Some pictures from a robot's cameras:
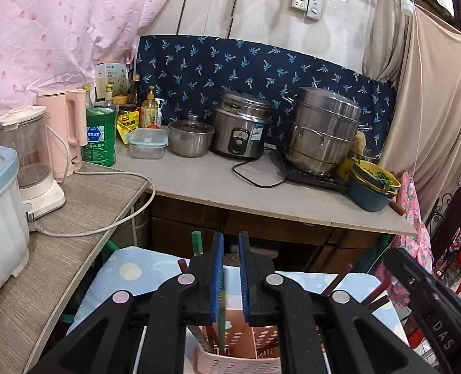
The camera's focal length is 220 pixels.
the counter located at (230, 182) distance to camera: 709 millimetres
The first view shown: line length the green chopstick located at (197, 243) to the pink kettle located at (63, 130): 502 millimetres
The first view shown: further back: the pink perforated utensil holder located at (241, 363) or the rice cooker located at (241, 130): The rice cooker
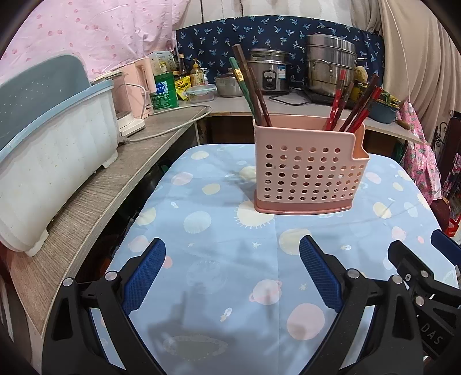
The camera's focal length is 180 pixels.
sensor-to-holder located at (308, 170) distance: 228 millimetres
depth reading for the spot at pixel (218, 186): 349 millimetres
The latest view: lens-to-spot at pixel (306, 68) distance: 691 millimetres
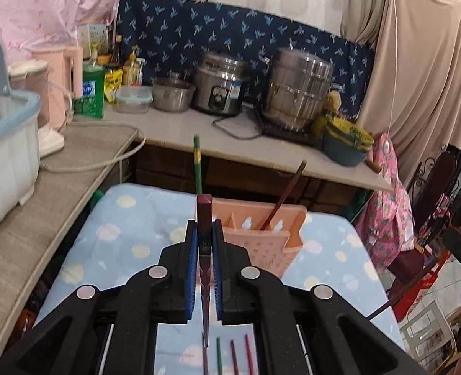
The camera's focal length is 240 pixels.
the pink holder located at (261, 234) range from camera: 321 millimetres
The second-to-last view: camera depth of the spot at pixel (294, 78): 984 millimetres
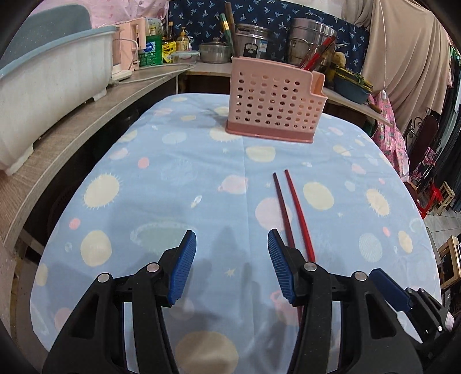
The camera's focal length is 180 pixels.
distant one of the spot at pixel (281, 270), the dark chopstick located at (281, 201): The dark chopstick located at (281, 201)
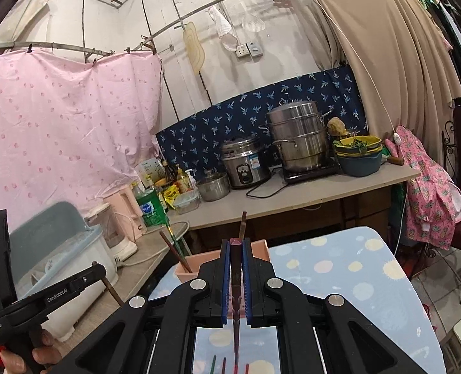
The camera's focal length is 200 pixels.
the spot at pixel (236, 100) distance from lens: 1176 millimetres
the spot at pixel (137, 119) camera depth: 1147 millimetres
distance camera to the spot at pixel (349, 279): 335 millimetres
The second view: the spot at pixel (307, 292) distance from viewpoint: 178 millimetres
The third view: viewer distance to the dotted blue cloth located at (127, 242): 415 millimetres
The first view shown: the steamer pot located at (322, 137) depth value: 705 millimetres
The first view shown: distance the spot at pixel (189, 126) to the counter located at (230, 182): 282 millimetres
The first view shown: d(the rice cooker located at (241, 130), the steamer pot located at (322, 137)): 310 millimetres
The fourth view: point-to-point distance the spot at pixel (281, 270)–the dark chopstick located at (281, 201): 140 millimetres
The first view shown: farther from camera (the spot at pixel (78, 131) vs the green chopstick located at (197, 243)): The spot at pixel (78, 131)
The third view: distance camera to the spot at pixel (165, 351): 274 millimetres
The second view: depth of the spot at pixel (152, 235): 266 millimetres
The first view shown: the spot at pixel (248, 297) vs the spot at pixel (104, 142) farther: The spot at pixel (104, 142)
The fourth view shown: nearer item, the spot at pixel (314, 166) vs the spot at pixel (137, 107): The spot at pixel (314, 166)
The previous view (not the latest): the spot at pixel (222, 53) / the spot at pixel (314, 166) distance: 852 millimetres
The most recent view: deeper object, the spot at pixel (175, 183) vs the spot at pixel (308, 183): The spot at pixel (175, 183)
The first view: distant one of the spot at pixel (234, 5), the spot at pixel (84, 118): The spot at pixel (234, 5)
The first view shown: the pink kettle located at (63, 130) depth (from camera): 417 millimetres
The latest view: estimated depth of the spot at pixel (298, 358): 38 millimetres
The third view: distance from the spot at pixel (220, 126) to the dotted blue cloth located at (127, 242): 622 millimetres
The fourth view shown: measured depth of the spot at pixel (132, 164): 247 millimetres
